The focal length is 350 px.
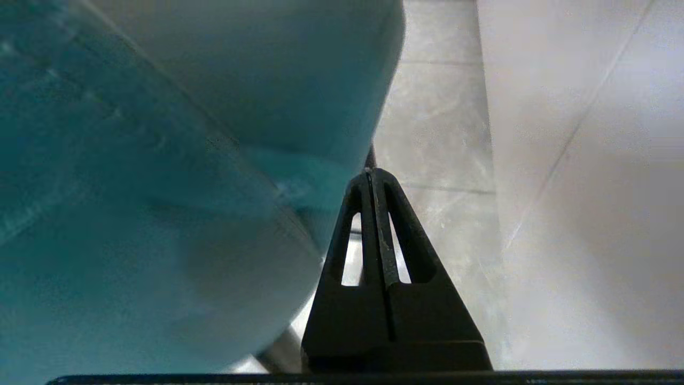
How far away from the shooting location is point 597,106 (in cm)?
41.2

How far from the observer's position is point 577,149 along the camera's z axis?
454 mm

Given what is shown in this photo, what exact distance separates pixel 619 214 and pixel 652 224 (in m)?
0.054

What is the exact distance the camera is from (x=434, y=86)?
3.958 ft

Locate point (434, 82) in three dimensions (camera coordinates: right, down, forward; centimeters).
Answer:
(32.5, -39.5, 122.0)

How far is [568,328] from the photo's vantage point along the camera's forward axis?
41.7 cm

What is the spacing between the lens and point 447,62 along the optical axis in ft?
4.233

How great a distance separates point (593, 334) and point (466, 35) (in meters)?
1.327

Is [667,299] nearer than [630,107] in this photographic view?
Yes

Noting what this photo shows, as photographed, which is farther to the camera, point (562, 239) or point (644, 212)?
point (562, 239)

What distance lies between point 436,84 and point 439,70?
8.6cm

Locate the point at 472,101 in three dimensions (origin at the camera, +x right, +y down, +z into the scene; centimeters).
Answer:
(42.7, -30.6, 113.2)

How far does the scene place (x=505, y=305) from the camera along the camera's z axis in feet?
2.331

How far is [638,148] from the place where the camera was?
0.320m

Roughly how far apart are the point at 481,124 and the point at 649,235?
0.826 m

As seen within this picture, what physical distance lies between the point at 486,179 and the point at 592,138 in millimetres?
515

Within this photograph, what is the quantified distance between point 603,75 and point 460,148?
603 mm

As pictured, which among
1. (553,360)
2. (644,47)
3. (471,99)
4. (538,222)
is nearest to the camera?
(644,47)

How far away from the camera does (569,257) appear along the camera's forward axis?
1.449 ft

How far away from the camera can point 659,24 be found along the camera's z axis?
0.311m

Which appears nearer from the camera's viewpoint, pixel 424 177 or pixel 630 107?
pixel 630 107

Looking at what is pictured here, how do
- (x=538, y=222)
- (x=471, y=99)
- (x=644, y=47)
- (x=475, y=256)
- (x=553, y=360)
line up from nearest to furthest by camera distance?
(x=644, y=47)
(x=553, y=360)
(x=538, y=222)
(x=475, y=256)
(x=471, y=99)

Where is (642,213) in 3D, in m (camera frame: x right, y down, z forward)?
(0.267, 0.017, 0.302)
